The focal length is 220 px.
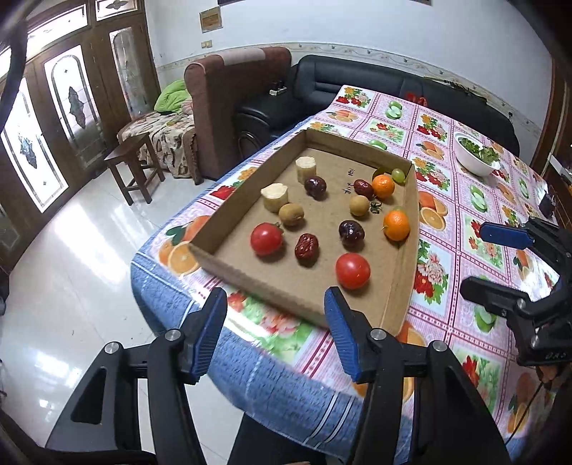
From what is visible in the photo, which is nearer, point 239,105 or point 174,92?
point 239,105

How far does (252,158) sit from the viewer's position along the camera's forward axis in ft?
1.221

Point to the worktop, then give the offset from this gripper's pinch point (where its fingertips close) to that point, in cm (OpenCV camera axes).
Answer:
(461,200), offset (34.5, -9.7, 16.6)

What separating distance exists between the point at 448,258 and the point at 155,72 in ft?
11.751

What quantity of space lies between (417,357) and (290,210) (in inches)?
7.87

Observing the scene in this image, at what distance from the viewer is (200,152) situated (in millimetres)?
1456

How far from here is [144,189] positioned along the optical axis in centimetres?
146.2

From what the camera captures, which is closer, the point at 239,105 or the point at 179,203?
the point at 239,105

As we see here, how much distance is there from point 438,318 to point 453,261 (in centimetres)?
9.4

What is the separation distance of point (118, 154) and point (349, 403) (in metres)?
1.784

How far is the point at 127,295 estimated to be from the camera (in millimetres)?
1042

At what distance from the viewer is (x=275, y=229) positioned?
22.2 cm

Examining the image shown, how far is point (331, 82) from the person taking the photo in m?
1.297

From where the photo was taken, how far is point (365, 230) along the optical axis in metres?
0.252

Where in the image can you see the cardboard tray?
[408,250]

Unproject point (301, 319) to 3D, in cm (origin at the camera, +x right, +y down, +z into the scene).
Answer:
(2.4, 7.6, 18.8)

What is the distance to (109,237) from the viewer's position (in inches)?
53.43

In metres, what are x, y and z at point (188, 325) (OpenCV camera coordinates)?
(-0.036, 0.038, 0.082)

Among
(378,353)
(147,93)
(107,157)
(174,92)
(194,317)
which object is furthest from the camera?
(147,93)
